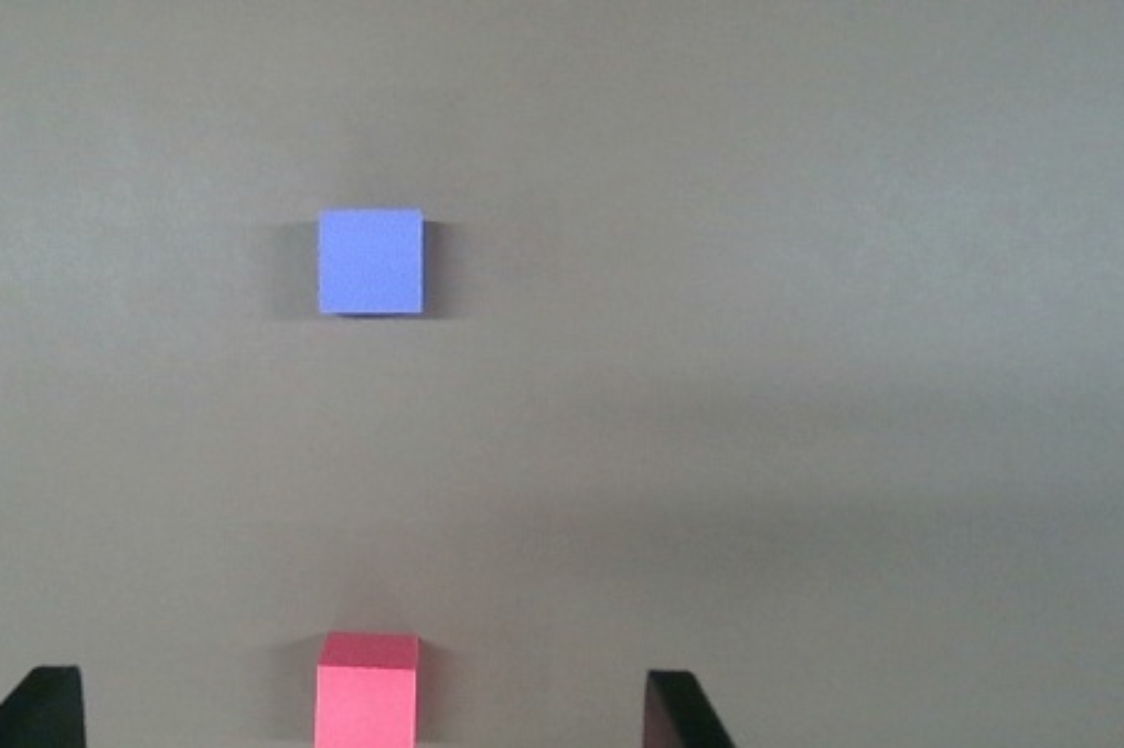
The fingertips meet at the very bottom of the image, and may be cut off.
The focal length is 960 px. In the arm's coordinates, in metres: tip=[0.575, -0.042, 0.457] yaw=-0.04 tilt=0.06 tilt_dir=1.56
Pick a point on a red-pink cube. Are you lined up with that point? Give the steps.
Red-pink cube: at (367, 700)
Going straight down, the gripper lands at: (410, 443)
Gap right in the image ≈ -0.028 m
Gap up in the image ≈ -0.151 m
Image right, in the arm's axes = (cos(yaw), sin(yaw)) = (cos(-0.04), sin(-0.04)) = (0.999, -0.040)
Image up, in the arm's axes = (-sin(yaw), cos(yaw)) = (0.040, 0.999)
Move = gap right · image right + gap up · image up = -0.028 · (0.999, -0.040) + (-0.151) · (0.040, 0.999) = (-0.034, -0.150) m
New position = tip + move = (0.575, -0.042) + (-0.034, -0.150) = (0.541, -0.192) m
Length of the move = √((-0.034)² + (-0.150)²) = 0.154 m
Lined up (within 0.02 m)? 0.154 ≥ 0.02, so no
